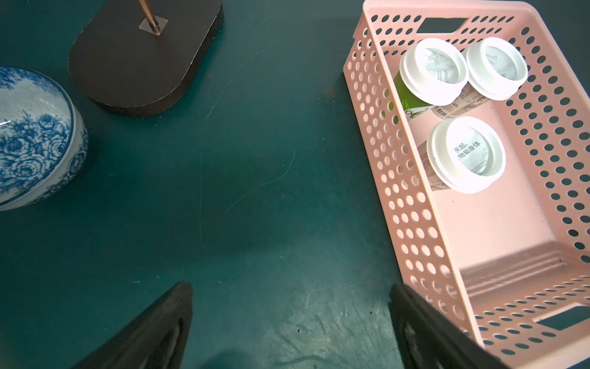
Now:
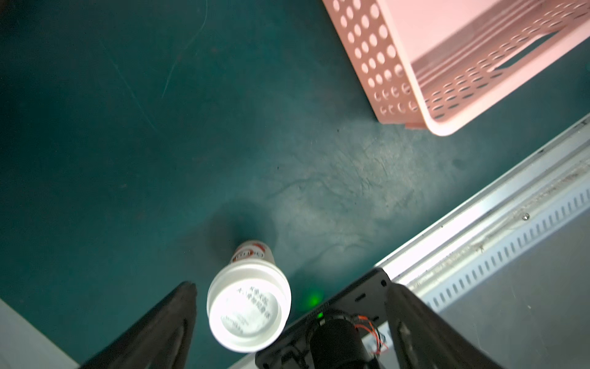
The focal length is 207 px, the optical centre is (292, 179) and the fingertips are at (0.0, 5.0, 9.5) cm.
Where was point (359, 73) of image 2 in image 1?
[398, 253]
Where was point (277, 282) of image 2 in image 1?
out of view
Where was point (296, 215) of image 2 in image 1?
out of view
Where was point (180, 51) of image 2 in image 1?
[256, 186]
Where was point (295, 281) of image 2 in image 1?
out of view
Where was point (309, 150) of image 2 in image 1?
[336, 322]
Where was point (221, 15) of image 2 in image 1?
[297, 174]
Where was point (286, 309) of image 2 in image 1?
out of view
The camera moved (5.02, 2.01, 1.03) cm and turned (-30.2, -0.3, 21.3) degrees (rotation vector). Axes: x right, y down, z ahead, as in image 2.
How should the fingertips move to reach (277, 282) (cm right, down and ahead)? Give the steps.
In image 1: out of view, so can't triangulate
Estimated depth ≈ 16.9 cm
Right of the camera ≈ -1.2 cm
Down from the camera ≈ 7.9 cm
From the fingertips = (right, down, depth) - fingertips = (-1.2, 7.9, 16.9) - (0.0, 5.0, 9.5) = (-1.2, 2.9, 7.4) cm
Is that point where the fingertips would close? no
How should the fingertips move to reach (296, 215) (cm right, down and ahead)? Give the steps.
In image 1: out of view, so can't triangulate
Estimated depth ≈ 23.9 cm
Right of the camera ≈ 0.6 cm
Down from the camera ≈ 3.9 cm
From the fingertips = (right, down, depth) - fingertips = (0.6, 3.9, 23.9) - (0.0, 5.0, 9.5) = (0.6, -1.1, 14.4) cm
Is that point where the fingertips would close? no
